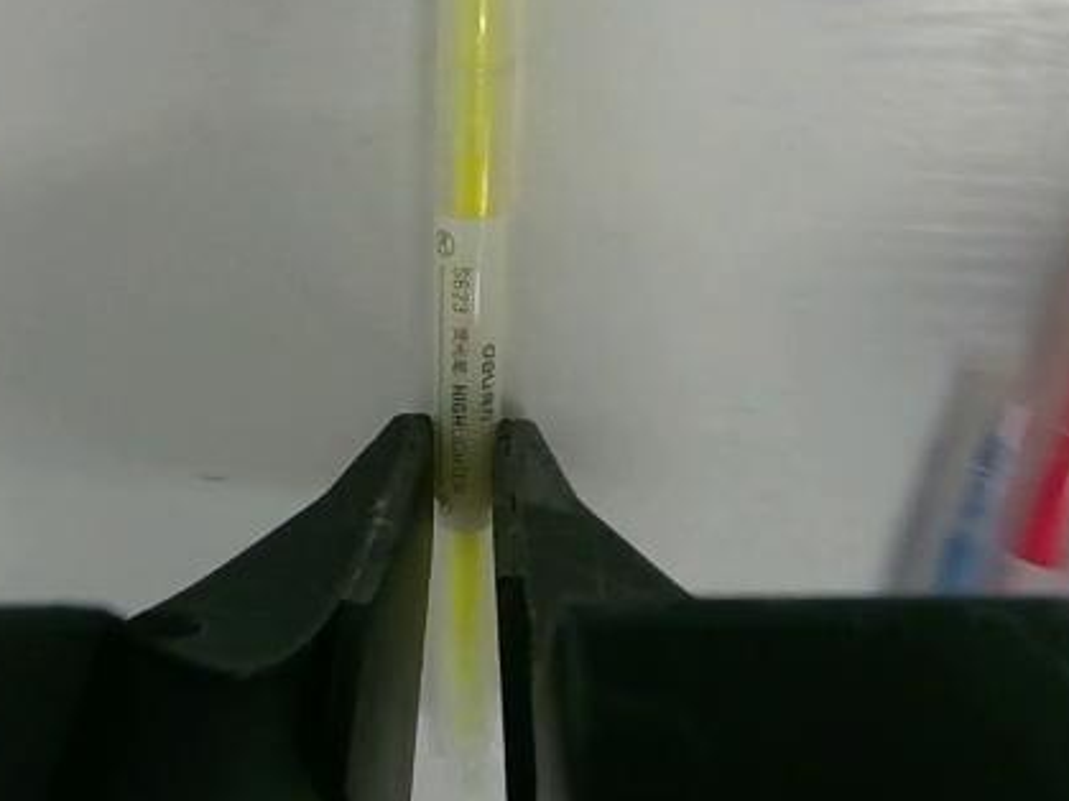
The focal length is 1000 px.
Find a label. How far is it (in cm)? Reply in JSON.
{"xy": [470, 248], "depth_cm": 14.0}
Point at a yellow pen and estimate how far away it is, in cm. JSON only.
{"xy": [475, 31], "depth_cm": 13.0}
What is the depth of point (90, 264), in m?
0.155
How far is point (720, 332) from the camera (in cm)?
13.8
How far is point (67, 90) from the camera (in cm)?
14.5
